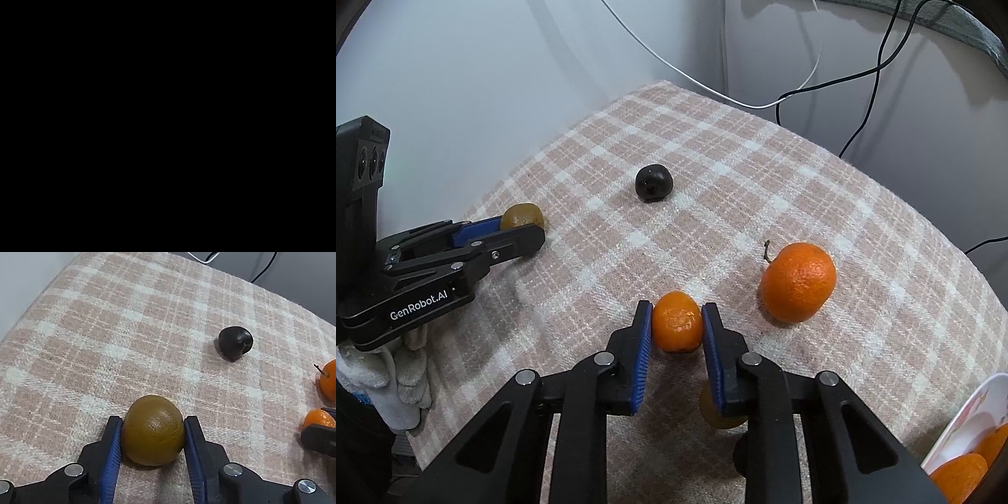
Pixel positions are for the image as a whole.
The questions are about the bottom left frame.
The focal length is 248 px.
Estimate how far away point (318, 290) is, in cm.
39.3
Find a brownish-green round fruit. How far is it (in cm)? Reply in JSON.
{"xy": [154, 429], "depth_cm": 10.3}
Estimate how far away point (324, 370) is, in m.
0.18
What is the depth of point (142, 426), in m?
0.10
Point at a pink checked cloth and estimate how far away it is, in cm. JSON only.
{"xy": [117, 317], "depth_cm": 17.5}
